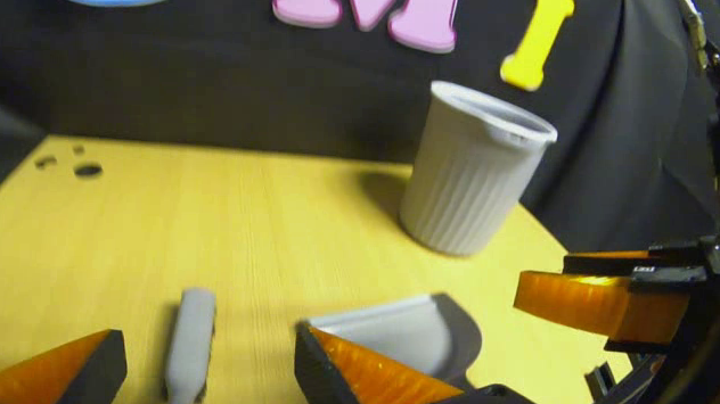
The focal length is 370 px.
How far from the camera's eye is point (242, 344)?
36.5 centimetres

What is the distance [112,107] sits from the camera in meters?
0.506

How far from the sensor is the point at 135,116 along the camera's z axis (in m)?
0.535

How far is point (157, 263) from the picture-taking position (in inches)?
16.76

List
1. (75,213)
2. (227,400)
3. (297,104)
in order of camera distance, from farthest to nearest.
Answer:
(297,104)
(75,213)
(227,400)

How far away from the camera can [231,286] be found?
0.437 metres

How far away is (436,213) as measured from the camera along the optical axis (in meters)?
0.579

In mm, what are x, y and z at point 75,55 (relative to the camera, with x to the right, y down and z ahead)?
(-439, -278, 409)

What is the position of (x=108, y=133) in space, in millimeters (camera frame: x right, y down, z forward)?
(-453, -143, 539)

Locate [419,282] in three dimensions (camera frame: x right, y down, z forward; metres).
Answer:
(0.100, 0.138, 0.553)

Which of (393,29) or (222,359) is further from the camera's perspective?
(393,29)

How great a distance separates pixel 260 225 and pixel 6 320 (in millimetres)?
409

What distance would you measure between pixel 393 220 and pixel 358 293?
22.6cm

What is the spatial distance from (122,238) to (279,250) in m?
0.236

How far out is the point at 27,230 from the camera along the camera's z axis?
1.220 feet

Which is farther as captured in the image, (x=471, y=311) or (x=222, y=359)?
(x=471, y=311)

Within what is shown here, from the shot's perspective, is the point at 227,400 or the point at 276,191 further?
the point at 276,191

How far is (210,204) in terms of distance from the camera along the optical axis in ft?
1.888

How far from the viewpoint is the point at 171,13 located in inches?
16.92

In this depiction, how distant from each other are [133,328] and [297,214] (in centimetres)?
35.5

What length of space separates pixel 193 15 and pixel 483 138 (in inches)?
18.41

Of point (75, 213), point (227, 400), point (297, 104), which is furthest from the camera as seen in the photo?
point (297, 104)

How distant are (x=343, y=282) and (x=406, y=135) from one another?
39.6cm
